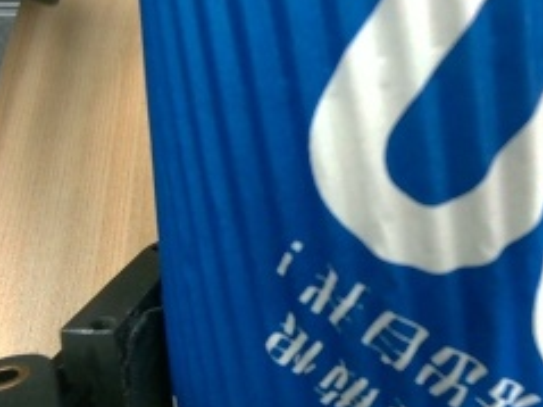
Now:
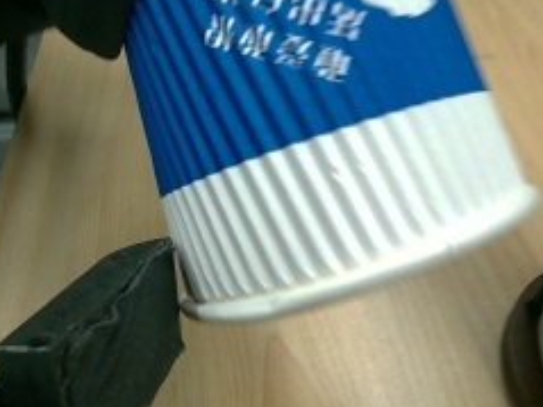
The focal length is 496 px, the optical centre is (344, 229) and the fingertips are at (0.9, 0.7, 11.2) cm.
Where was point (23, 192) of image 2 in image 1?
[25, 80]
